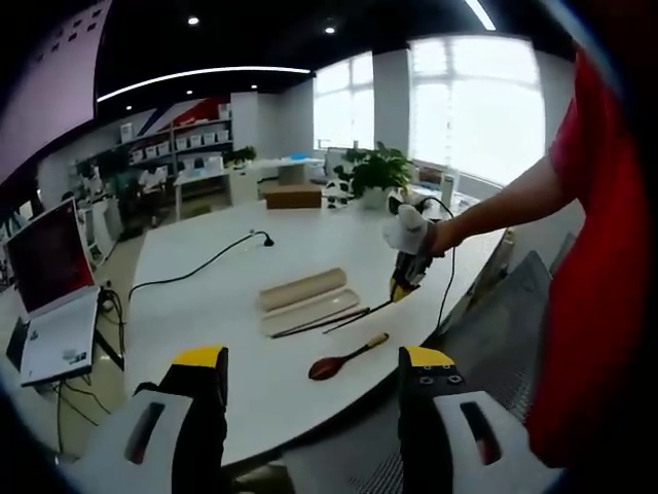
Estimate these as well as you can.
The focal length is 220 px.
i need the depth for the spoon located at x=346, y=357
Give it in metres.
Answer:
0.372
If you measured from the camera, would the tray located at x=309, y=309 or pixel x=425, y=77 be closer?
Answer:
tray located at x=309, y=309
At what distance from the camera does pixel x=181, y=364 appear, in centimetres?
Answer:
7.5
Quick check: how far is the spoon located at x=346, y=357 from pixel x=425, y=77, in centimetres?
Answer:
328.4
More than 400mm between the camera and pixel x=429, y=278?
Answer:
yep
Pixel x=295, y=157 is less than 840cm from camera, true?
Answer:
yep
